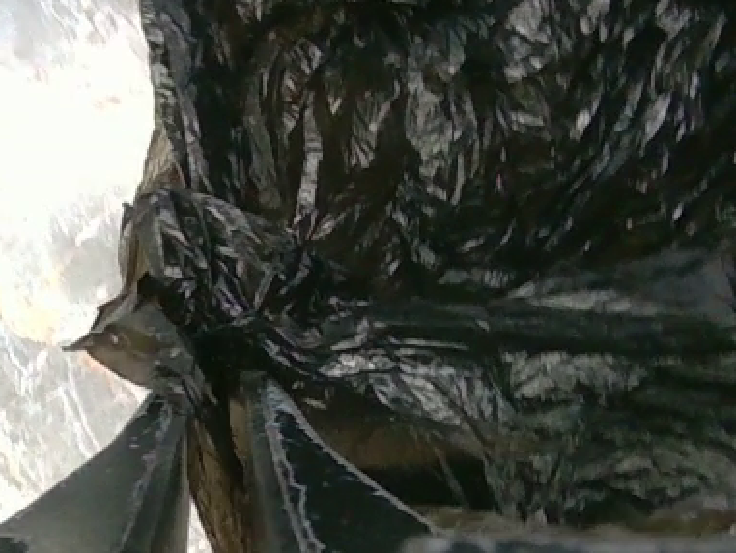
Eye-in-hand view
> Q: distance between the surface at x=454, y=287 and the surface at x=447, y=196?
2.0 cm.
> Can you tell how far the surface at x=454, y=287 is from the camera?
18.7 cm.
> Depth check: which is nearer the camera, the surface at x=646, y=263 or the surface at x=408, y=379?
The surface at x=408, y=379.
